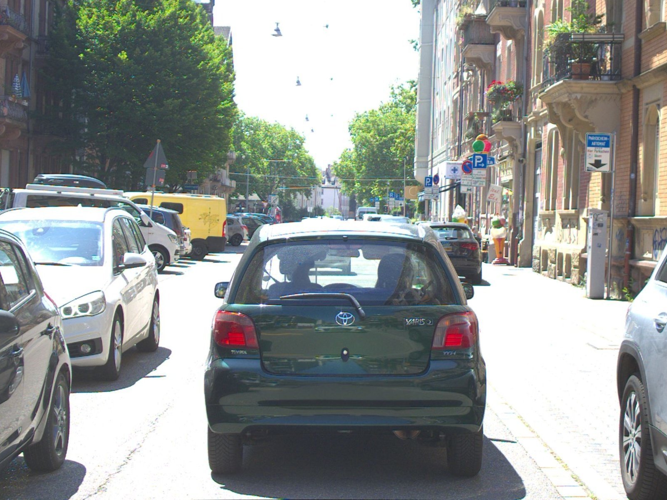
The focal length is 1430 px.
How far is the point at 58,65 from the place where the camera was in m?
66.5

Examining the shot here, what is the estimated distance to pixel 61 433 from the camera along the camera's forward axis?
8.39 m

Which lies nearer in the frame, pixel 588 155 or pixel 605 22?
pixel 605 22

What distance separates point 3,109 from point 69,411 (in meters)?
49.9

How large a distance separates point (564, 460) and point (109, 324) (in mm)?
5170

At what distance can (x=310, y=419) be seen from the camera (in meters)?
7.49

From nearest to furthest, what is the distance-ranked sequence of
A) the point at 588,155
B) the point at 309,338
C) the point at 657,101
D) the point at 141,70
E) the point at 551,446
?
the point at 309,338 → the point at 551,446 → the point at 657,101 → the point at 588,155 → the point at 141,70

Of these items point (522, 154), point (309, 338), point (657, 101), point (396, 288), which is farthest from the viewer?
point (522, 154)

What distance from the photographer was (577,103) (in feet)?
100

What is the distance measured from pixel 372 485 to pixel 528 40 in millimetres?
40289

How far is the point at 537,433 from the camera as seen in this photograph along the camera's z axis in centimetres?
1036

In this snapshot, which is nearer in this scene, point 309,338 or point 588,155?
point 309,338

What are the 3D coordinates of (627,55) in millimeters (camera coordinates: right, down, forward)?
(6043, -3966, 29451)

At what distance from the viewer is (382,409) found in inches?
304

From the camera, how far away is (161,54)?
60702mm

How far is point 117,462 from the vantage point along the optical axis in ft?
29.2

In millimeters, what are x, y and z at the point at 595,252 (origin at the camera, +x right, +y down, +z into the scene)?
(5840, 54, 32002)

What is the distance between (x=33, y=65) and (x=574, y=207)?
113 ft

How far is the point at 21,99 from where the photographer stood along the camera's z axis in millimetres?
56370

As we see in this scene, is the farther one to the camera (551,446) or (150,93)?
(150,93)

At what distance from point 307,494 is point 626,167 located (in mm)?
20893

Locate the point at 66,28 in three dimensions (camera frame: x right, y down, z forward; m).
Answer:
(-12.06, -9.94, 64.42)

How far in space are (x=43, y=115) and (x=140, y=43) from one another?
17.9ft
